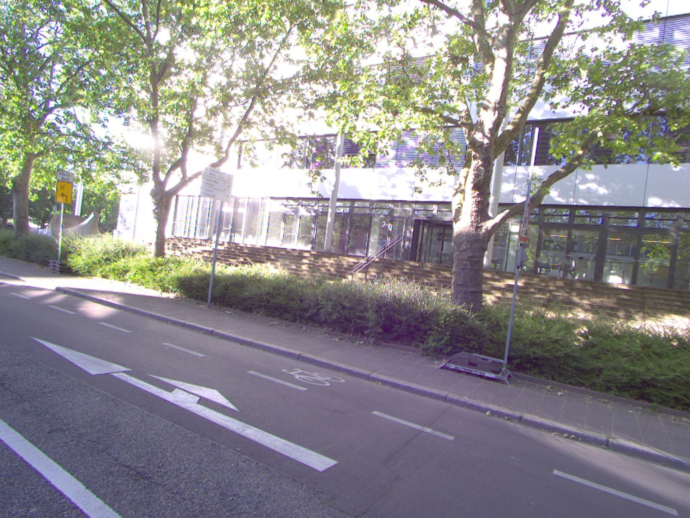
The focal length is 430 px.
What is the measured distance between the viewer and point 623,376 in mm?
6866

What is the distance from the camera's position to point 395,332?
884 centimetres

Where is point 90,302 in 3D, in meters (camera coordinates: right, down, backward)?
(-6.48, 1.06, -10.69)

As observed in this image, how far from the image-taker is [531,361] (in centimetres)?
747

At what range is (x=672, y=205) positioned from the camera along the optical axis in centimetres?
1703

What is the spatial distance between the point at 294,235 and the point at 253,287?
60.4 feet

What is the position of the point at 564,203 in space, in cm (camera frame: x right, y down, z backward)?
(962, -236, -1898)

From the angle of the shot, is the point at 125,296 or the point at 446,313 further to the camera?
the point at 125,296

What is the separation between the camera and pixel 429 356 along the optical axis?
26.7 ft

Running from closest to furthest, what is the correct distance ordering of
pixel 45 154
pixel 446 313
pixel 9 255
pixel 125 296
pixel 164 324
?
pixel 446 313 → pixel 164 324 → pixel 125 296 → pixel 9 255 → pixel 45 154

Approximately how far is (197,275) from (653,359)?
10892 millimetres

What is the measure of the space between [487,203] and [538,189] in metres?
0.99

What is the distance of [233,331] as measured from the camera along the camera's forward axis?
8.73 meters

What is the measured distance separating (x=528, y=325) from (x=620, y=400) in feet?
6.43

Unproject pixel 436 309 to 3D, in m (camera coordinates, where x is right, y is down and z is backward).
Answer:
(1.85, 0.98, -8.65)

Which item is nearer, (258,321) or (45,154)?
(258,321)

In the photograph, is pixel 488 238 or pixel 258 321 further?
pixel 258 321

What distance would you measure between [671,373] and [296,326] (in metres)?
6.98

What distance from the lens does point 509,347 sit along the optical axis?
7163mm

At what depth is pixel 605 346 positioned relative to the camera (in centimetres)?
761

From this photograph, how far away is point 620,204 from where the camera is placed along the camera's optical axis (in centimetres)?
1790

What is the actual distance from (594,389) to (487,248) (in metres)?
3.07

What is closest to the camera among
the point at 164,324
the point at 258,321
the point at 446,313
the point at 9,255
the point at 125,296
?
the point at 446,313
